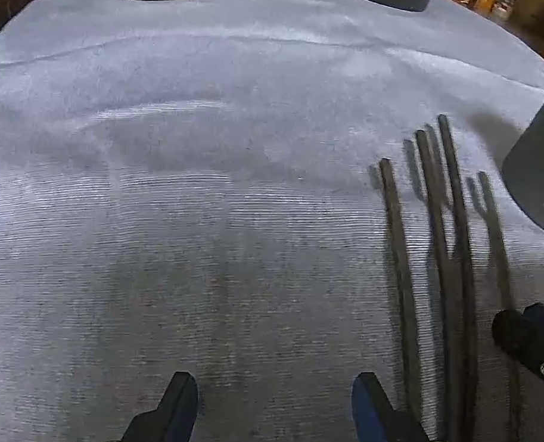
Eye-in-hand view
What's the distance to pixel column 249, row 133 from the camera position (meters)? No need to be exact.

0.20 meters.

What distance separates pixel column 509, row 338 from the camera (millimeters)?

130 millimeters.

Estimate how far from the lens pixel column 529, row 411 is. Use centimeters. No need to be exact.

13 centimeters.

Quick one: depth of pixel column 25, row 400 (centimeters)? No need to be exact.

11 centimeters.

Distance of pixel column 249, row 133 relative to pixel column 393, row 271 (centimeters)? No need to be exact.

11 centimeters.

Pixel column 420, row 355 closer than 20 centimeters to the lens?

Yes.

